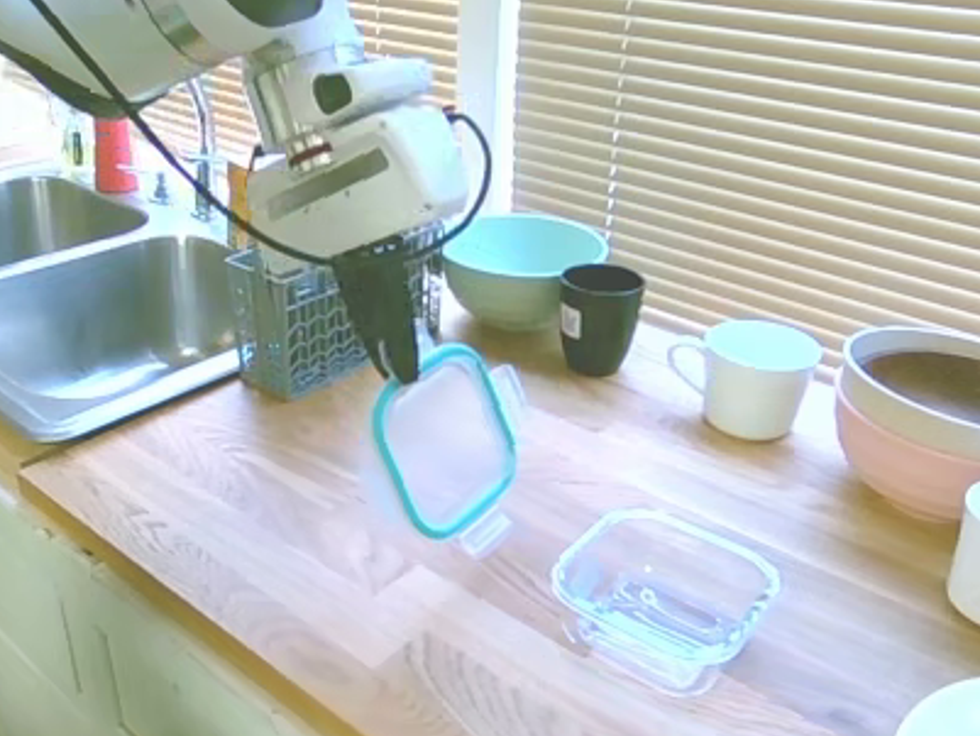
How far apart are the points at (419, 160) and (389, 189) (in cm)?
3.3
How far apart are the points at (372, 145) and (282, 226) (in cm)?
12.5
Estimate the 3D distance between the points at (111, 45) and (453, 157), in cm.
21.2
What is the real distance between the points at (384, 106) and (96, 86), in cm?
17.6
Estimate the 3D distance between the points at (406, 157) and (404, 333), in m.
0.135
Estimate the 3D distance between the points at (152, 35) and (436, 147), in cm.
17.7
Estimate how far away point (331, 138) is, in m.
0.617
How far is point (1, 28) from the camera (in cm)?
53.7
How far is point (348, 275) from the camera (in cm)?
68.1
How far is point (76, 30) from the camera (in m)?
0.564
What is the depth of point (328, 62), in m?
0.618
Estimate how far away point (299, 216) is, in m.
0.689
